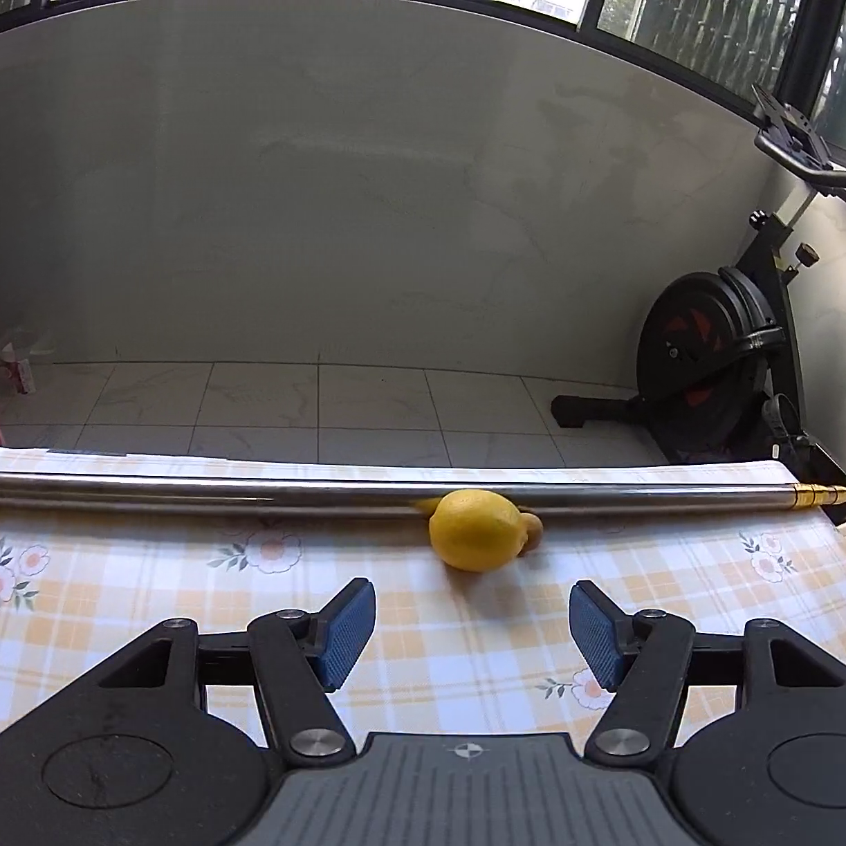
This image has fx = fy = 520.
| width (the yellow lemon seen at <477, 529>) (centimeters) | 6 |
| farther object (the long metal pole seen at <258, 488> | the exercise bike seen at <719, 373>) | exercise bike |
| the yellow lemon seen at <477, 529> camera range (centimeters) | 33 |
